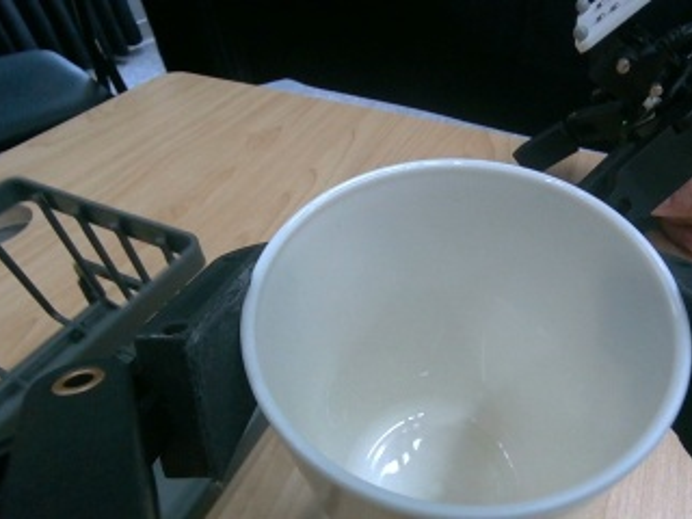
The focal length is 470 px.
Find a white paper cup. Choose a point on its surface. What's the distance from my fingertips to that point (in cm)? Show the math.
Where the fingertips would meet: pixel (444, 290), depth ~ 11.4 cm
White paper cup: pixel (466, 336), depth ~ 12.2 cm
Forward = object depth - fingertip depth = 12.2 - 11.4 = 0.8 cm
Right of the fingertips ~ 0.6 cm
Down from the fingertips ~ 1.2 cm
Total distance = sqrt(forward**2 + right**2 + down**2) = sqrt(0.8**2 + 0.6**2 + 1.2**2) = 1.6 cm
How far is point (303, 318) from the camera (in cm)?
9.3
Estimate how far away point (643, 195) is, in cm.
22.9
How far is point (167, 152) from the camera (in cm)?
37.2
